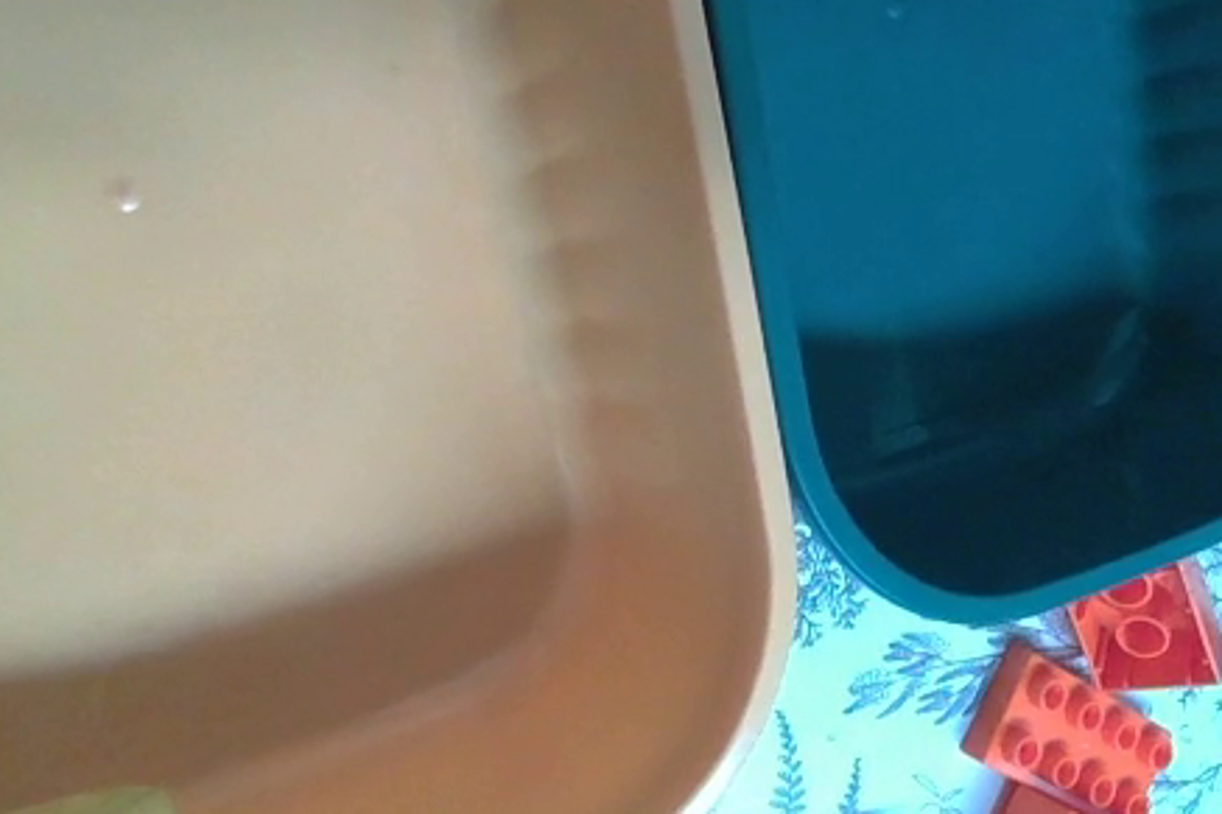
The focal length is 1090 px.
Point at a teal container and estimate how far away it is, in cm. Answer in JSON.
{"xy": [1052, 23], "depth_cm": 27.1}
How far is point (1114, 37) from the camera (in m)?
0.28
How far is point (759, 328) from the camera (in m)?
0.17
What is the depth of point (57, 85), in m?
0.18
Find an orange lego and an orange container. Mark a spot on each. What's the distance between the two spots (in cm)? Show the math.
Orange lego: pixel (1047, 728), depth ≈ 28.6 cm
Orange container: pixel (295, 462), depth ≈ 20.1 cm
Offset across the image ≈ 18.1 cm
Depth offset = 28.6 - 20.1 = 8.5 cm
Total distance = √(offset across the image² + depth offset²) = √(18.1² + 8.5²) = 20.0 cm
